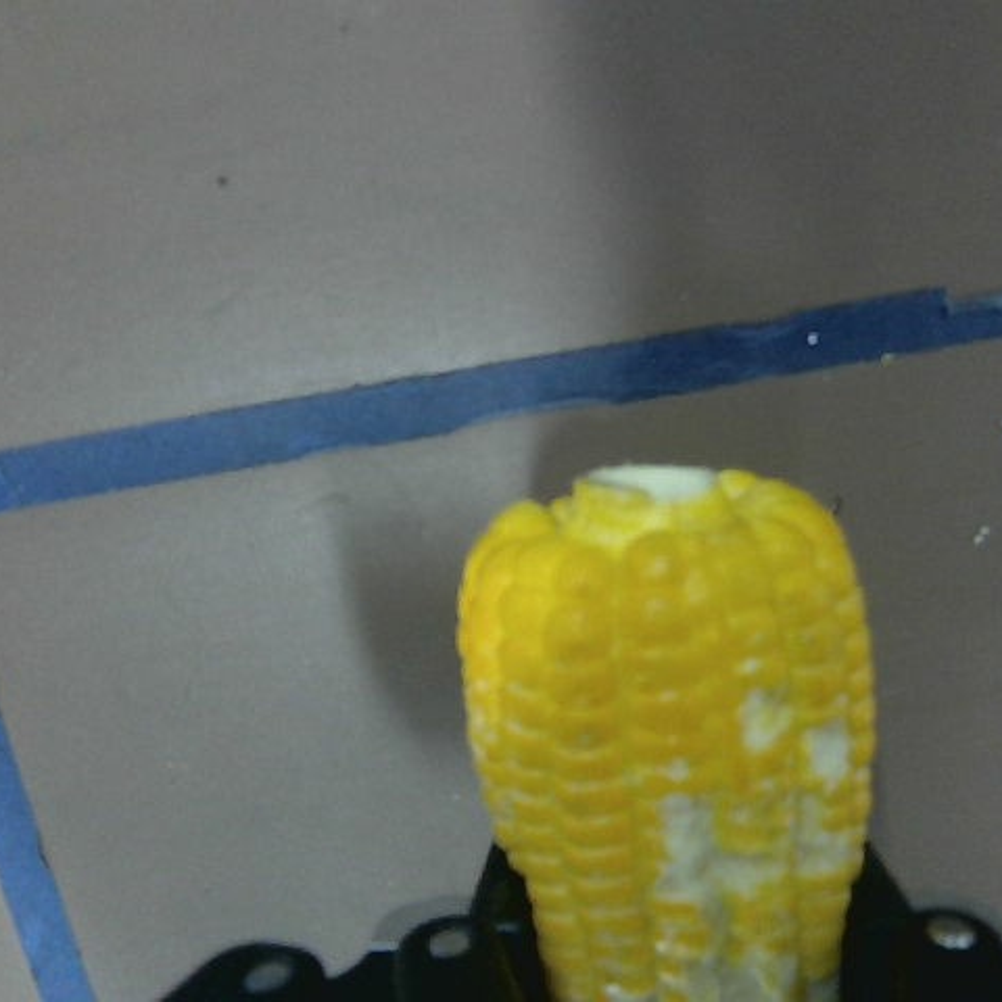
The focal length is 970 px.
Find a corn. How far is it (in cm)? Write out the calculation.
Position in the image: (664, 646)
Opposite edges: (470, 734), (873, 734)
Span in pixels = 873 - 470 = 403 px
Actual span ≈ 4.8 cm
Depth = focal length * actual span / span in pixels = 970 * 4.8 / 403 = 11.6 cm
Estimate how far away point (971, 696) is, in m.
0.180
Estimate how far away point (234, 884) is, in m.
0.184
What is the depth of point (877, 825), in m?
0.186
